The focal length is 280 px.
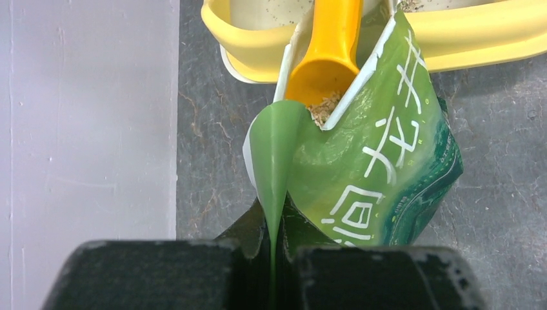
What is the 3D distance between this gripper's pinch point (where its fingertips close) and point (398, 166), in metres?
0.08

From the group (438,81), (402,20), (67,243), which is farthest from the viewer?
(67,243)

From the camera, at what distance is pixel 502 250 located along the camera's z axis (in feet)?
0.94

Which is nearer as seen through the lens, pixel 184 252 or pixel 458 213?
pixel 184 252

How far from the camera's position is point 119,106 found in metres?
0.46

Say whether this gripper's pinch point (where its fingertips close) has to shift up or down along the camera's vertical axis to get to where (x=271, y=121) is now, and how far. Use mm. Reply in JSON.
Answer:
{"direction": "up", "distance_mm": 32}

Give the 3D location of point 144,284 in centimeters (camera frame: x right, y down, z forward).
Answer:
(-1.5, 1.4, 3.1)

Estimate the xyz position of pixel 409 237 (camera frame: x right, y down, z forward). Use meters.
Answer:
(0.115, 0.071, 0.242)

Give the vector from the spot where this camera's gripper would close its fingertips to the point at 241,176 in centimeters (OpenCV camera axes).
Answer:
(-5.8, 1.6, 30.8)

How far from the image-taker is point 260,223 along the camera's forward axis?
93 mm

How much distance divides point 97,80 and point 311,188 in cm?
43.4

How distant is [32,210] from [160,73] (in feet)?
0.95

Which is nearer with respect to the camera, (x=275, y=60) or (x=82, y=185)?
(x=275, y=60)

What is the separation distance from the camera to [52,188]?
0.38 metres

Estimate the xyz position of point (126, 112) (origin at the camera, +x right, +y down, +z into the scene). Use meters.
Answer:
(-0.254, -0.072, 0.465)

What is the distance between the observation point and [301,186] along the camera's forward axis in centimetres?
13.4

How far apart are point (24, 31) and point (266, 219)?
0.45 metres

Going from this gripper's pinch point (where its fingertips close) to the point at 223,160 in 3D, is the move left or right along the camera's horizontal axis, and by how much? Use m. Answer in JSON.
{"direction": "left", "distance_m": 0.091}

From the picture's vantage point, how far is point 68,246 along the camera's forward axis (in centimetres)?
40.2

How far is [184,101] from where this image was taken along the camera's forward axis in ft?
1.72

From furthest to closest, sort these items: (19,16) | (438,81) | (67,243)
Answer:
(67,243), (19,16), (438,81)

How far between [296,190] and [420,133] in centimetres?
9.6

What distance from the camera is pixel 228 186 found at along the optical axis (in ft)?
1.55

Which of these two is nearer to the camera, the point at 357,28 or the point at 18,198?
the point at 357,28

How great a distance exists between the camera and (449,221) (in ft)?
1.02

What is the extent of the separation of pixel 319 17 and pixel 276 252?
12.5 cm

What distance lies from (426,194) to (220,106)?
356 mm
